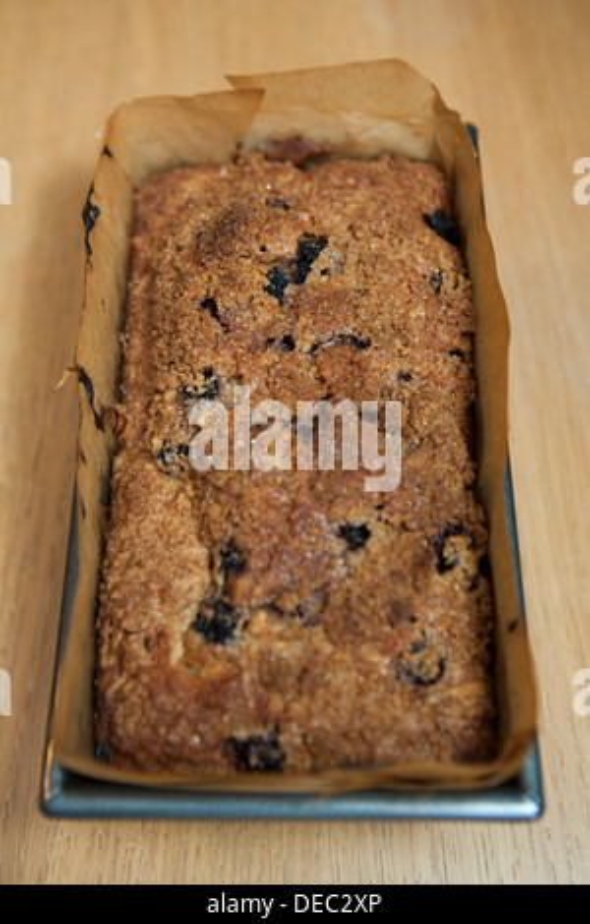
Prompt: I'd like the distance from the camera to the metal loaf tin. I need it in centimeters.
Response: Roughly 33.3 cm

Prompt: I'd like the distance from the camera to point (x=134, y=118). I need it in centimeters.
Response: Roughly 44.1 cm

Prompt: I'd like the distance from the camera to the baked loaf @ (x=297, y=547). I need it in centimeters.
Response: Roughly 36.2 cm

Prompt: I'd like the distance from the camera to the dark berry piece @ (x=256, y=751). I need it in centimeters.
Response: Roughly 34.5 cm

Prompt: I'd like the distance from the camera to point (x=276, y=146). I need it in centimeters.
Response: Roughly 44.8 cm

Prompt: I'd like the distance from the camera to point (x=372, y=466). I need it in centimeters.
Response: Roughly 37.1 cm

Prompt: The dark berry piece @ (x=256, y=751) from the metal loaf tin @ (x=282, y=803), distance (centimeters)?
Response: Roughly 1.7 cm

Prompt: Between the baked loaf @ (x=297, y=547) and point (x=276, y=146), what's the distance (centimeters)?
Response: Roughly 15.6 cm

